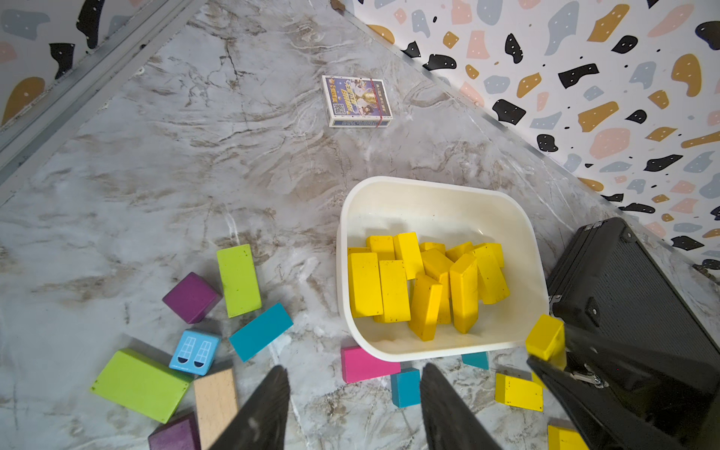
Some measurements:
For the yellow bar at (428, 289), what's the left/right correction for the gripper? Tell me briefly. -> About 2.9 in to the right.
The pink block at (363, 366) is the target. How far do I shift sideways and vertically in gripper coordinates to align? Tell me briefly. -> Go 0.3 in to the right and 5.3 in down.
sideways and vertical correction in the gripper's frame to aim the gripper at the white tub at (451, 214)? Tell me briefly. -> Move 4.9 in to the right and 1.6 in down.
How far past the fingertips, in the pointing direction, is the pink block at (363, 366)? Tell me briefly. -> 4.2 in.
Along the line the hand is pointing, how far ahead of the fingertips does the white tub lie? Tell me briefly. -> Approximately 9.6 in.
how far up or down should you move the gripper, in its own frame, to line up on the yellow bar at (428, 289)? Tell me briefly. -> You'd move 2.9 in down.
